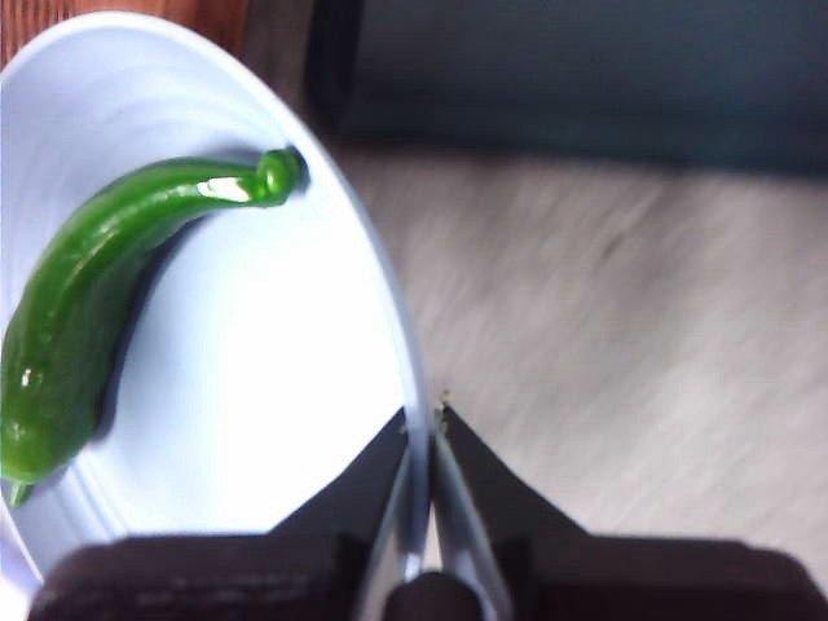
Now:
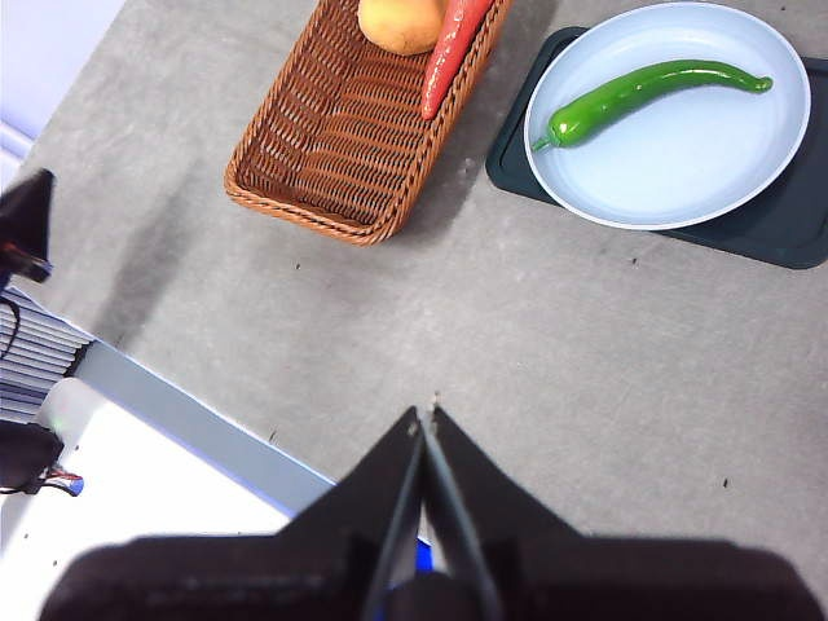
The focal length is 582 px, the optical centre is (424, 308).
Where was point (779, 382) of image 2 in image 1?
out of view
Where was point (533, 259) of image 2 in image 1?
[419, 278]
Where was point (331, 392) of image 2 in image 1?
hidden
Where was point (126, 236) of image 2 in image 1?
out of view
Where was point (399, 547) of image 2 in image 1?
on the gripper
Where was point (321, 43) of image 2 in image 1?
out of view
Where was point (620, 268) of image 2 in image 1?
[575, 269]
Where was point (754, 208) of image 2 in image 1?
out of view
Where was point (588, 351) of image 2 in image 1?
[550, 448]
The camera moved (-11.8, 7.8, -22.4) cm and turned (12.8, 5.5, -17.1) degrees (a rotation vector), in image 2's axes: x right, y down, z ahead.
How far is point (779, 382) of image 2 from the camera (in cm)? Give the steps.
Same point in image 1: out of view, so can't triangulate
Depth by eye ≈ 38.0 cm
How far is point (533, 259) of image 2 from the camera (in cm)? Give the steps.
Same point in image 1: (419, 278)
Lens distortion: small
Corrected for the turn = (419, 278) rotated by (-12.8, -5.5, 17.1) degrees = (353, 399)
Disparity in x = 353 − 533 = -180 px
Pixels from centre = 353 − 424 = -71 px
Depth = (focal length × move right − pixels from centre × move ahead) ÷ disparity = (582 × (-11.8) − (-71) × (-22.4)) ÷ (-180) = (-6867.6 − 1590.4) ÷ (-180) = -8458 ÷ (-180) = 47.0 cm
